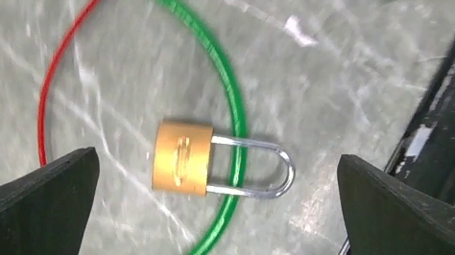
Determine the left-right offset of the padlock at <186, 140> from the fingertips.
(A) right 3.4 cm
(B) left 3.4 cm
B
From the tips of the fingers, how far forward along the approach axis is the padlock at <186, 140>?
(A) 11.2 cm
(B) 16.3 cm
A
